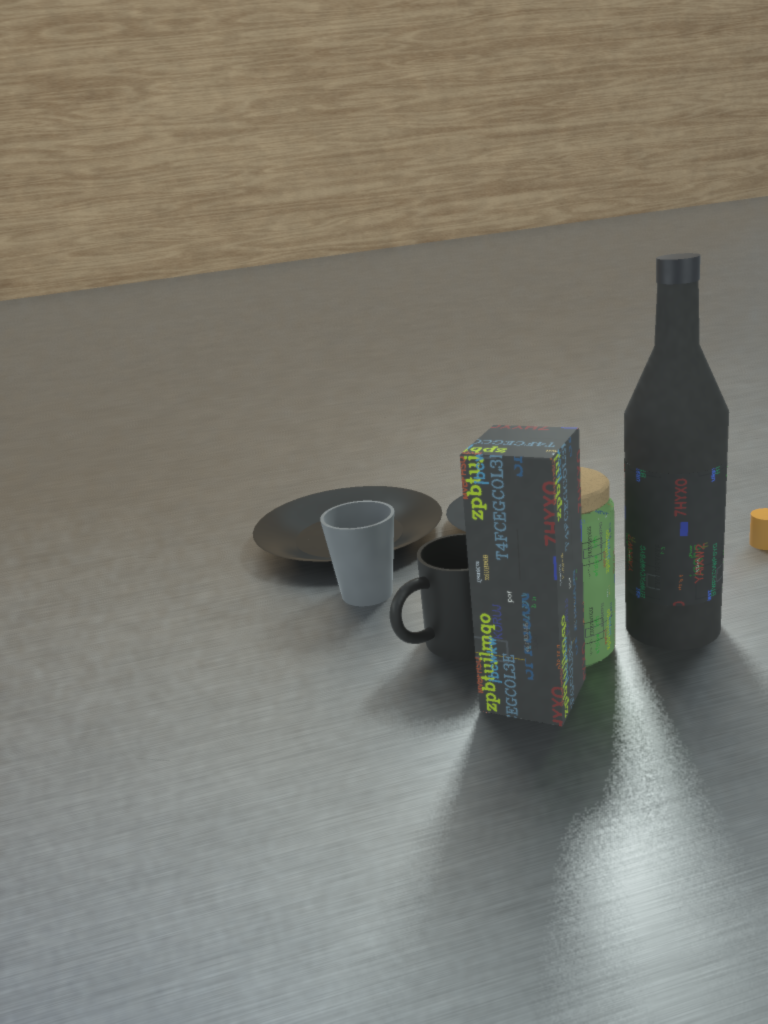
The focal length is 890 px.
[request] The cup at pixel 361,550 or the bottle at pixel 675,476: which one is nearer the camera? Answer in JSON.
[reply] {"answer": "bottle"}
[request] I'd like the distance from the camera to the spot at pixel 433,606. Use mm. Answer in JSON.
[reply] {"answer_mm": 723}
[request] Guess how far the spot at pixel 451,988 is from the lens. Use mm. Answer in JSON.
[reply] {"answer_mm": 447}
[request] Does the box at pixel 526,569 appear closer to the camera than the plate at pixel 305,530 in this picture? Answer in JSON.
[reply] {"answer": true}
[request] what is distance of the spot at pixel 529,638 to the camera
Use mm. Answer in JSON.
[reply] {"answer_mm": 618}
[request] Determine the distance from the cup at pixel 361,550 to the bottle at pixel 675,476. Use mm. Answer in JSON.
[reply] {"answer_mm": 286}
